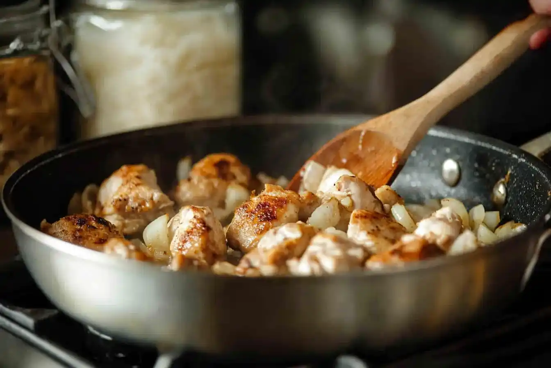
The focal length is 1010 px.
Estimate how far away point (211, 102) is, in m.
0.70
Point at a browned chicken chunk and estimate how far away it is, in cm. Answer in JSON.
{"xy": [82, 231], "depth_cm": 51.5}
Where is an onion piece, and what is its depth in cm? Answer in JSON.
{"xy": [158, 234], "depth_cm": 54.3}
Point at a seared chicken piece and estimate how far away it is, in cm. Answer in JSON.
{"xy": [277, 249], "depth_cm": 47.1}
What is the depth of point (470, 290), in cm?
44.2
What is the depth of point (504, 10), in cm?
68.8
